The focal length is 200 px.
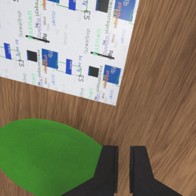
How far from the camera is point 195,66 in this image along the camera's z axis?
0.215m

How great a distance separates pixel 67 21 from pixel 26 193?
0.385 meters

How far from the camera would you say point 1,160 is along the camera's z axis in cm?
36.6

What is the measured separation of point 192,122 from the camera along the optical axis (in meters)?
0.256

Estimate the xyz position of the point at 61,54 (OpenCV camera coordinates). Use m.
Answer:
(-0.043, -0.052, 0.251)

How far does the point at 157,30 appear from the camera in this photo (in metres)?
0.206

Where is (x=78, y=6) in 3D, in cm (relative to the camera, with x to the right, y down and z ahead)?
(-1.9, -9.4, 21.5)

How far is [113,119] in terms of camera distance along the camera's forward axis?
287 millimetres

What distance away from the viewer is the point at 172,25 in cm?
19.9

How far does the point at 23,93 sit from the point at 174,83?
204mm

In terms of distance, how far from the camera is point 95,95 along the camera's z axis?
0.890 feet

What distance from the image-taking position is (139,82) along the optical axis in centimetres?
24.5
